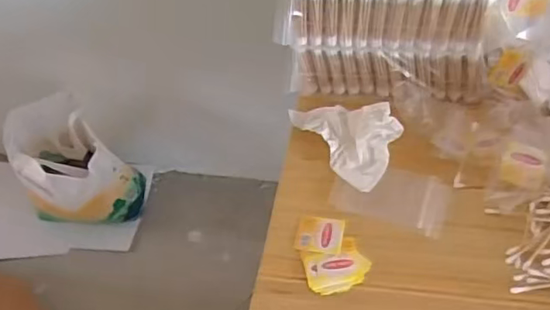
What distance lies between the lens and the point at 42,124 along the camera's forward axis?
1.335m

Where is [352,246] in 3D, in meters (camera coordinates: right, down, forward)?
(0.077, 0.090, 0.550)

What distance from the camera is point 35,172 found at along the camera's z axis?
3.882 ft

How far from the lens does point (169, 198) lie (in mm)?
1441

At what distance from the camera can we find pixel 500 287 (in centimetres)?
51.1

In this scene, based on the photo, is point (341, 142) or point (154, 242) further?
point (154, 242)

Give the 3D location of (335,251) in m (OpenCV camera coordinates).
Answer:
(0.060, 0.095, 0.544)

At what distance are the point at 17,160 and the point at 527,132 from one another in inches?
41.78

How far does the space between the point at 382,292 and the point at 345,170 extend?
14.7cm

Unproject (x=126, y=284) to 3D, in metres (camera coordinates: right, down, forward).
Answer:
(-0.360, 0.313, 1.344)

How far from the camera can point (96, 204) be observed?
1251mm

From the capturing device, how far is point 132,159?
1.465 m

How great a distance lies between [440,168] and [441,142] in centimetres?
3.7

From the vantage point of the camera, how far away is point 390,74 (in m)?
0.664

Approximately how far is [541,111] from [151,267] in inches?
38.98

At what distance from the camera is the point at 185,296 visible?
47.26 inches

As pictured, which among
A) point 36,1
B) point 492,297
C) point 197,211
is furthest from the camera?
point 36,1

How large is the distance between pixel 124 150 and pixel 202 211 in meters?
0.283

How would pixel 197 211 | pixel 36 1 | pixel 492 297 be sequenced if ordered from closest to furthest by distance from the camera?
pixel 492 297 < pixel 197 211 < pixel 36 1

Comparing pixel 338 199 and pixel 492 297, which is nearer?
pixel 492 297

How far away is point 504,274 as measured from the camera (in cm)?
51.8

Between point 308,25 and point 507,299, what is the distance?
347mm

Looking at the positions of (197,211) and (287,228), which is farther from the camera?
(197,211)
